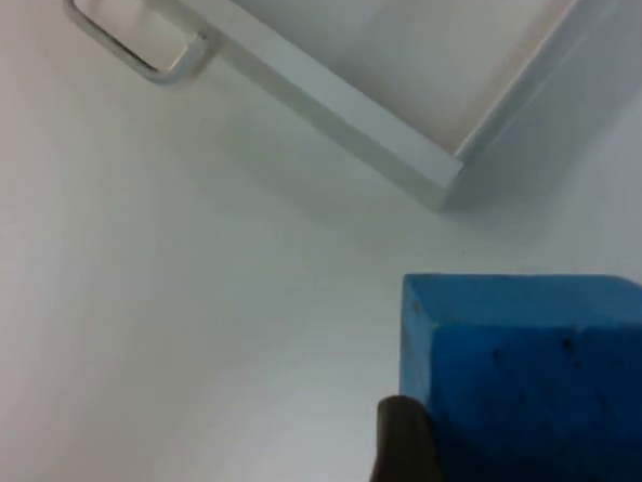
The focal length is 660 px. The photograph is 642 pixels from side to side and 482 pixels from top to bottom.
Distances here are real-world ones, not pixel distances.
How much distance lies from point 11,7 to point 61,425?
20.7 cm

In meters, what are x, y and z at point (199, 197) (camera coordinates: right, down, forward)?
(-0.057, -0.020, 0.312)

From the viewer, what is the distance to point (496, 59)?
0.315 metres

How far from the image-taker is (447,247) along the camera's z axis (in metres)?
0.302

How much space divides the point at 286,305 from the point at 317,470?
0.074 metres

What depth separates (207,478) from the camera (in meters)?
0.290

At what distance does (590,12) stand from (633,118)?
0.178ft

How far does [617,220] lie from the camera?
30.0cm

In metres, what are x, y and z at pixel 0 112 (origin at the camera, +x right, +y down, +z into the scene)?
(-0.156, -0.063, 0.324)

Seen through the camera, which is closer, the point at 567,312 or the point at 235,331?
the point at 567,312

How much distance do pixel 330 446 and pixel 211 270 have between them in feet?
0.317

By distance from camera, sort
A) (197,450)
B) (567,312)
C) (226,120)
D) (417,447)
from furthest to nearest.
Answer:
1. (226,120)
2. (197,450)
3. (567,312)
4. (417,447)

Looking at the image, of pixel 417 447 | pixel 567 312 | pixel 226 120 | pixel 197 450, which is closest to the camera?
pixel 417 447

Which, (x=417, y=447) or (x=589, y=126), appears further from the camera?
(x=589, y=126)

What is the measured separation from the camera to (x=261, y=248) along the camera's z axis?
1.005ft

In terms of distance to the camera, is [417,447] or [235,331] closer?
[417,447]

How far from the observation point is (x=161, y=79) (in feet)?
1.047

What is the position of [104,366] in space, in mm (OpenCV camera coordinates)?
(-99, 58, 301)

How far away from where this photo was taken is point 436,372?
0.351ft

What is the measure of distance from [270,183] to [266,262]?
0.038m

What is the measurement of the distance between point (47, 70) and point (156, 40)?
0.183 ft

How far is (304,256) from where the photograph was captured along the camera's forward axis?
305mm

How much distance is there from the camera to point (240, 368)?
0.976ft
